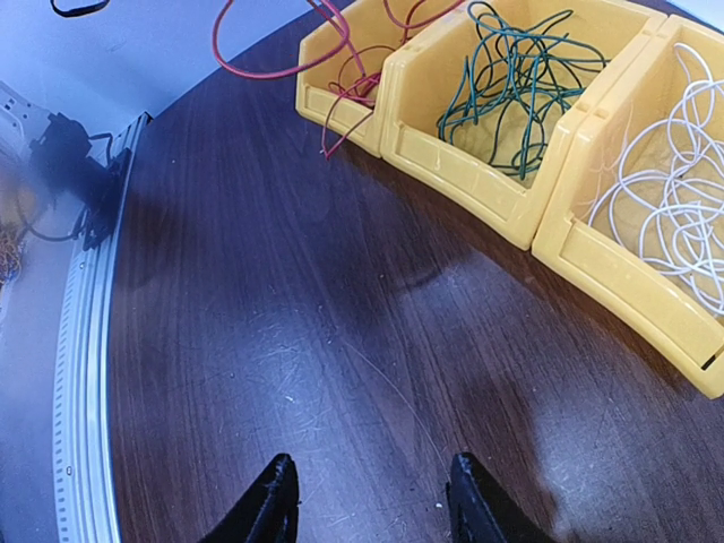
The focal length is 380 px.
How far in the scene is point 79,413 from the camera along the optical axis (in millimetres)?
307

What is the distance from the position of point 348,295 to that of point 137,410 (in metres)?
0.218

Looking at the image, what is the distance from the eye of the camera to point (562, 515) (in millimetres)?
140

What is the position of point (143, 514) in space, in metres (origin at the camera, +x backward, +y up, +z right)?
(-0.227, -0.196, -0.180)

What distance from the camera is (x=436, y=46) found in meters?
0.212

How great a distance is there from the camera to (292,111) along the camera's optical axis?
1.234 ft

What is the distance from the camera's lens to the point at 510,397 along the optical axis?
179mm

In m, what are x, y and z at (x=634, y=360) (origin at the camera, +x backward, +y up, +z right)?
(-0.159, -0.046, 0.136)

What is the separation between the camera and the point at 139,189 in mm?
456

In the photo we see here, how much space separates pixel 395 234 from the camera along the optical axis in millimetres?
253

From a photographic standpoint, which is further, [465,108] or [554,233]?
[465,108]

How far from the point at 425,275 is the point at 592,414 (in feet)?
0.409

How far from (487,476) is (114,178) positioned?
611mm

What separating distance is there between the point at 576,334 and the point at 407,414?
99 millimetres

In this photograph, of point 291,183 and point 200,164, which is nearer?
point 291,183

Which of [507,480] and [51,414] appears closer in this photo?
[507,480]

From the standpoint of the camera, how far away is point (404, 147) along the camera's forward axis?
0.231 metres
